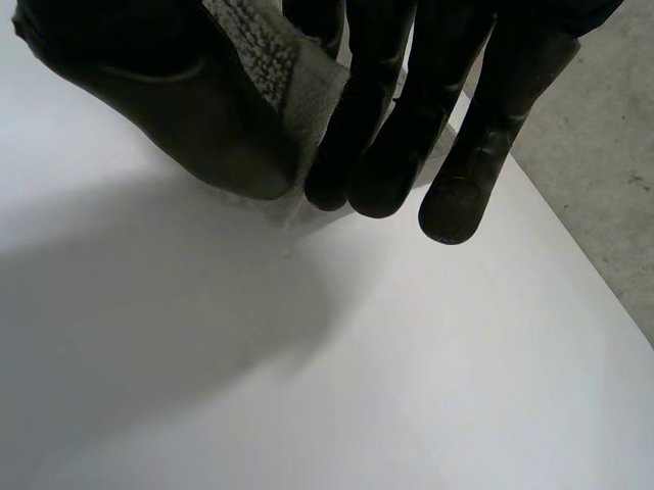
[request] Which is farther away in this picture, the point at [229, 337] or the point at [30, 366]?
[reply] The point at [229, 337] is farther.
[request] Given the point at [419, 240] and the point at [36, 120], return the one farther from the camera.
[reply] The point at [419, 240] is farther.
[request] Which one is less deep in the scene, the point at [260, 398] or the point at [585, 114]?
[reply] Going with the point at [260, 398].
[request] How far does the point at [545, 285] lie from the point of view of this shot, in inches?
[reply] I'd say 15.8 inches.
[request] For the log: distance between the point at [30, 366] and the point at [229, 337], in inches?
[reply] They're about 2.3 inches apart.
